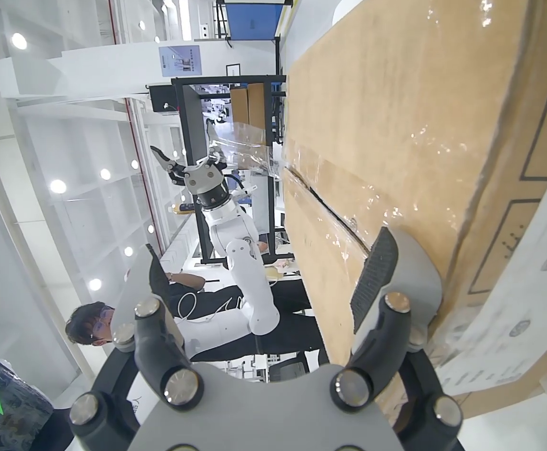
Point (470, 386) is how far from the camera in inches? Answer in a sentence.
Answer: From where the picture was taken, point (470, 386) is about 4.2 in away.
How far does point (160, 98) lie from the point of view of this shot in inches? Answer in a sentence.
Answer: Point (160, 98) is at a depth of 133.9 in.
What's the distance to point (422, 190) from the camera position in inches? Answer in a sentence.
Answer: Point (422, 190) has a depth from the camera of 3.8 in.
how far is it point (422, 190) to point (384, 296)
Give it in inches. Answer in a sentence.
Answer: Between point (422, 190) and point (384, 296), the distance is 2.0 in.
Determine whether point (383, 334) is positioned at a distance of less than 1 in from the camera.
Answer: No
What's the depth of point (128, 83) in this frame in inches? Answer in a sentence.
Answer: From the lens, point (128, 83) is about 132.7 in away.
